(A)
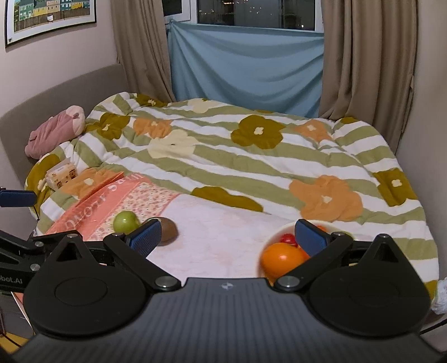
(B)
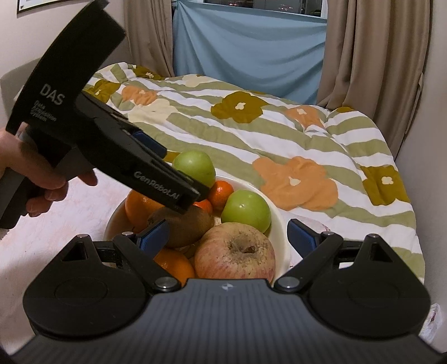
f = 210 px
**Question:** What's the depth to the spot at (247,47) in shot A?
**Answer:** 49.2 inches

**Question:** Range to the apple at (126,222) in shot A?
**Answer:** 12.9 inches

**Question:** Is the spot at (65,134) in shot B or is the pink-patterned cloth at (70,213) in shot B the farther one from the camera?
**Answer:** The pink-patterned cloth at (70,213) in shot B

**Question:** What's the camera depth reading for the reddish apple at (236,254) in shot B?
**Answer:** 6.1 inches

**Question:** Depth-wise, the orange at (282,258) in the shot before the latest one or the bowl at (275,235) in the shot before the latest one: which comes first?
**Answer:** The orange

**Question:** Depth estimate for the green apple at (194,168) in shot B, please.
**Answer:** 9.1 inches

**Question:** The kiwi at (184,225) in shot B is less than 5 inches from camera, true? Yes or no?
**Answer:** No

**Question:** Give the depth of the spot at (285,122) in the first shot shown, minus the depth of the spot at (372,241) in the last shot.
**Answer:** 41.0 inches

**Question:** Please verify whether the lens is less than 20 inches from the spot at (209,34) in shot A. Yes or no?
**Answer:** No

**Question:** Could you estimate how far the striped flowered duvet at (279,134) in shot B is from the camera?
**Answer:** 28.6 inches

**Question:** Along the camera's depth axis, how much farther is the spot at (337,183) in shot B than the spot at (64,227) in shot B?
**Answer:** 13.7 inches

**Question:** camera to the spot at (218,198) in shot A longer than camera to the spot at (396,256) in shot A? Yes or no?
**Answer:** Yes

